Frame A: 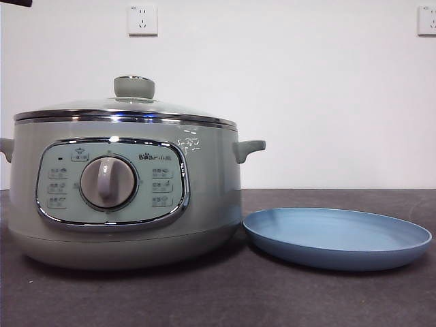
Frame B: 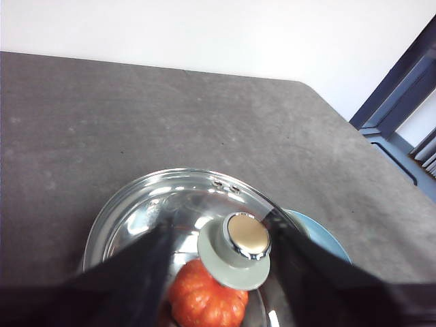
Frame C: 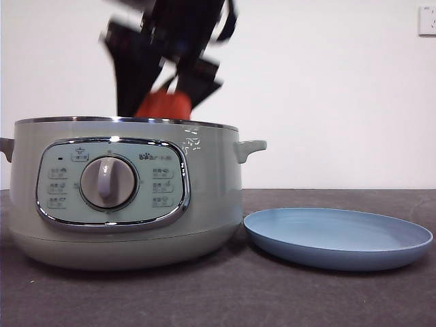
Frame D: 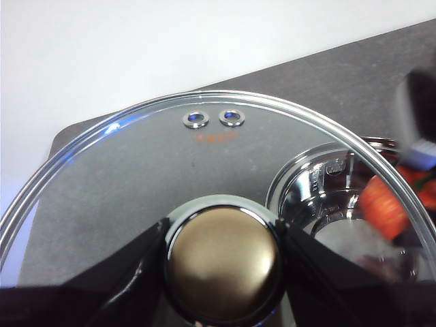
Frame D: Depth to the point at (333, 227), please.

~41.0 centimeters

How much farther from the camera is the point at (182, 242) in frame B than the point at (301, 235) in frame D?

26.7 centimeters

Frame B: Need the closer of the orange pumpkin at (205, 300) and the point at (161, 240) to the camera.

The point at (161, 240)

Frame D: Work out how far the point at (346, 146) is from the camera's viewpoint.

~18.8 centimeters

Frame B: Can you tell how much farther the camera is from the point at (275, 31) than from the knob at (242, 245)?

~67.3 centimeters

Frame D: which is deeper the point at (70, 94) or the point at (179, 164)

The point at (70, 94)

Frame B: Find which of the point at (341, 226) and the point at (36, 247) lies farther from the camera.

The point at (341, 226)

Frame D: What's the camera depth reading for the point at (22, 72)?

~72.0 centimeters

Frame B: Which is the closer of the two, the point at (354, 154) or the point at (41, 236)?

The point at (41, 236)

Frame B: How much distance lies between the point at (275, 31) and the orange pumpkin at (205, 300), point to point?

~83.1 centimeters

